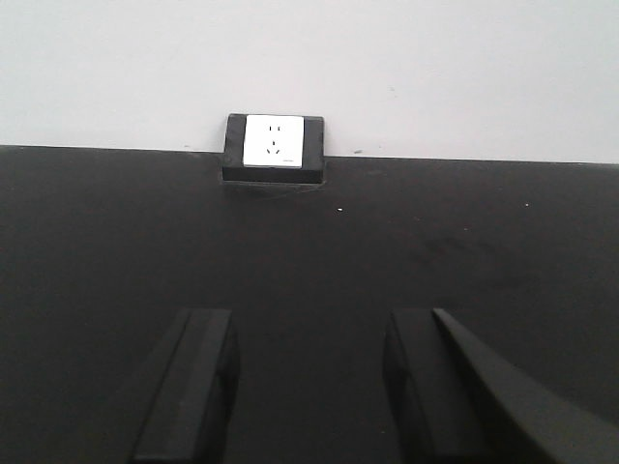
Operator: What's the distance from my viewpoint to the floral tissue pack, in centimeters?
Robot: I can't spot any floral tissue pack.
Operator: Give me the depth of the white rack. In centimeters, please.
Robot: I don't see a white rack.
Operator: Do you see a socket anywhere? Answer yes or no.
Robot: Yes
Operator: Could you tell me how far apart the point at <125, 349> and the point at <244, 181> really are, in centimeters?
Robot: It comes to 31.3 centimetres.
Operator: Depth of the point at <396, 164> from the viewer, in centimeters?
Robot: The point at <396, 164> sits about 75.1 centimetres away.
